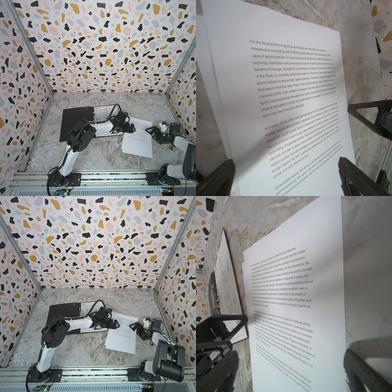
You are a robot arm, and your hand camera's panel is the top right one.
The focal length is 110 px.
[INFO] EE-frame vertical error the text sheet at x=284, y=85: 4.7 cm up
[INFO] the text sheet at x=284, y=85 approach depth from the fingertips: 6.4 cm
